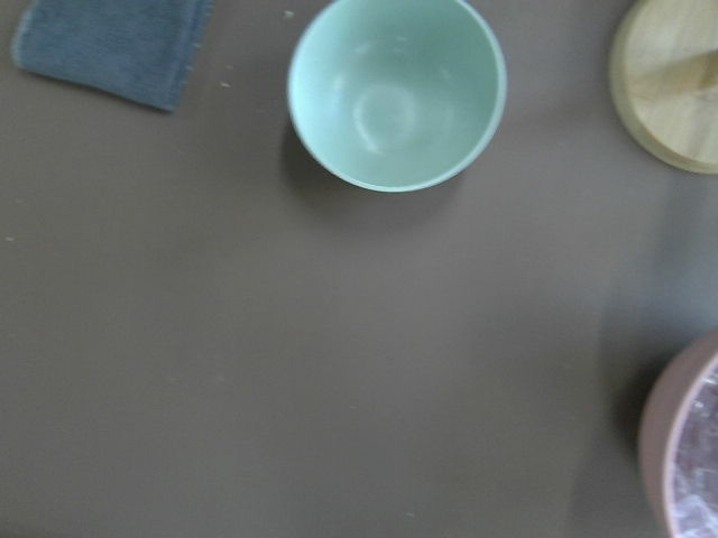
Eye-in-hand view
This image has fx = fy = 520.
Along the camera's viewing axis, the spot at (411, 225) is 38 cm out.
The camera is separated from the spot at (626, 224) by 37 cm.
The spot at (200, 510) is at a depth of 38 cm.
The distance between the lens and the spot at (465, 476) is 37 cm.
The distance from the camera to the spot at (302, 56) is 33 cm.
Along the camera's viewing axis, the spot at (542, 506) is 37 cm out.
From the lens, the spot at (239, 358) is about 38 cm away.
